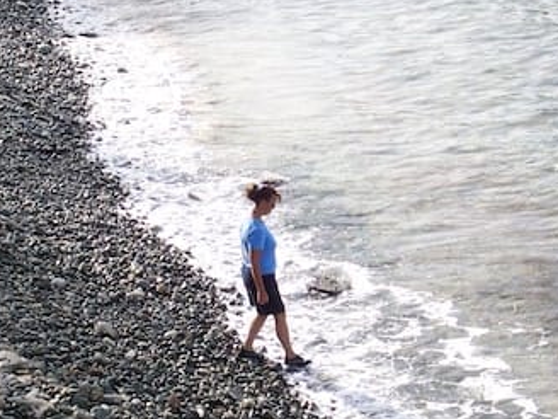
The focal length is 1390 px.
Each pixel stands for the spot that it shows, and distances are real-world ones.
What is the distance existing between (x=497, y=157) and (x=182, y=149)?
4.06m

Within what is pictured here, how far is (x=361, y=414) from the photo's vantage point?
1229cm

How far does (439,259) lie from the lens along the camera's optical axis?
15200mm

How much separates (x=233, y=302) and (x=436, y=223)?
10.1ft

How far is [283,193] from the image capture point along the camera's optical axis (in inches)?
660

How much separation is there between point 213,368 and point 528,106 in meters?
8.41

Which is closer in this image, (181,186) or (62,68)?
(181,186)

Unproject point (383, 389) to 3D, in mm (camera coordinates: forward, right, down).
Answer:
(12750, 954, 1635)

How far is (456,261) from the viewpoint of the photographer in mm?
15148

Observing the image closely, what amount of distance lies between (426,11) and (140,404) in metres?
13.6

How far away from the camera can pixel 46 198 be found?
15.6m

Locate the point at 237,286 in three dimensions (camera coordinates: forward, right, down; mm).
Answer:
(14427, -433, 801)

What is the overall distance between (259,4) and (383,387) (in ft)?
41.1

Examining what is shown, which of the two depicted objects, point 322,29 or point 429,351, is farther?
point 322,29

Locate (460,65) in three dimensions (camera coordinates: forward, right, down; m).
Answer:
(20.99, 2.75, -2.18)

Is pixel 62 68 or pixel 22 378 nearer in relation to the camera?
pixel 22 378

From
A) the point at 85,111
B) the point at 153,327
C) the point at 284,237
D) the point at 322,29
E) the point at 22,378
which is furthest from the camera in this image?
the point at 322,29

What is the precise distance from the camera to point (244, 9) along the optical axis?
2381 cm

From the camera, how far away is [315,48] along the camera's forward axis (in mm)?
21831

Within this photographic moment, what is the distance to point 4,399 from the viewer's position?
10.3m

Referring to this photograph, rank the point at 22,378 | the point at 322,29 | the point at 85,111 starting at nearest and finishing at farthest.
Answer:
1. the point at 22,378
2. the point at 85,111
3. the point at 322,29

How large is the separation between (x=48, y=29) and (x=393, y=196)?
7.87m

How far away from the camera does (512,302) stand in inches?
563
